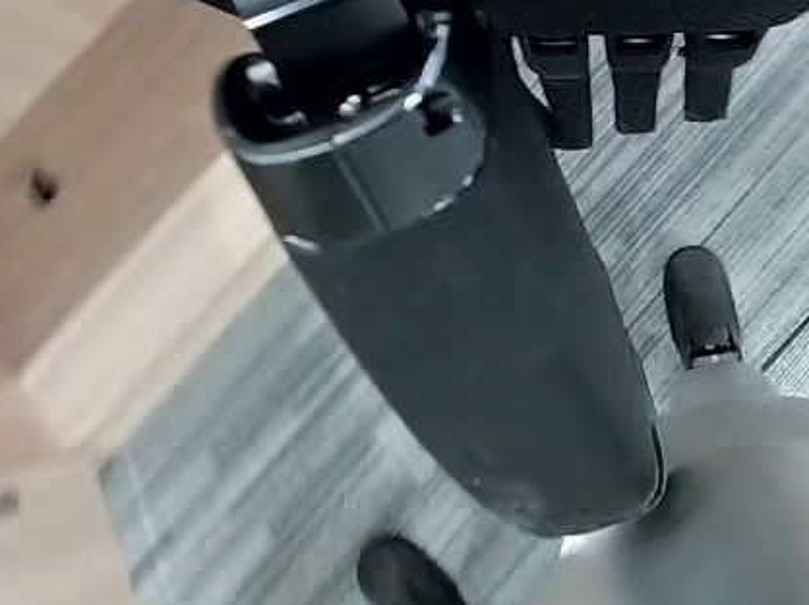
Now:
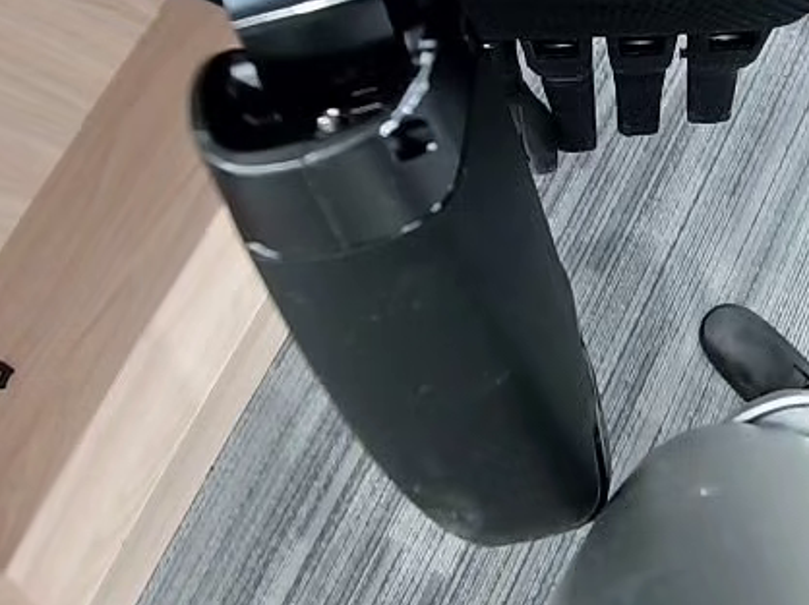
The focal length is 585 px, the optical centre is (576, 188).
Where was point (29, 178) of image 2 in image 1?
[105, 11]
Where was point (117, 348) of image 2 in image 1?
[163, 201]
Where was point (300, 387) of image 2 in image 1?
hidden
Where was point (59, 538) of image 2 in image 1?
[75, 362]
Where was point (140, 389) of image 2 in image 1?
[179, 245]
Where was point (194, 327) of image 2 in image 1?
[241, 201]
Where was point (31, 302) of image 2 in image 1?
[86, 133]
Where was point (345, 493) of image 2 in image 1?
[344, 386]
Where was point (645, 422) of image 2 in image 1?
hidden
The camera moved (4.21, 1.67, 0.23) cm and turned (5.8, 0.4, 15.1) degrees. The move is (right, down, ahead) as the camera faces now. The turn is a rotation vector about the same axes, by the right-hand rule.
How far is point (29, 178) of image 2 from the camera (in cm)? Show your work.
Same point in image 1: (105, 11)
Lens distortion: small
With the camera's turn undone = (105, 11) rotated by (-5.8, -0.4, -15.1) degrees = (83, 199)
Disparity in x = 83 - 29 = 54 px
Pixels from centre = 83 - 576 = -493 px
Depth = (focal length × move right - pixels from centre × move ahead) / disparity = (585 × 4.21 - (-493) × 0.23) / 54 = (2462.85 - (-113.39)) / 54 = 2576.24 / 54 = 47.7 cm
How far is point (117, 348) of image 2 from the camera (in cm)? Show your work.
Same point in image 1: (163, 201)
Lens distortion: small
With the camera's turn undone = (163, 201) rotated by (-5.8, -0.4, -15.1) degrees = (176, 371)
Disparity in x = 176 - 117 = 59 px
Pixels from centre = 176 - 576 = -400 px
Depth = (focal length × move right - pixels from centre × move ahead) / disparity = (585 × 4.21 - (-400) × 0.23) / 59 = (2462.85 - (-92)) / 59 = 2554.85 / 59 = 43.3 cm
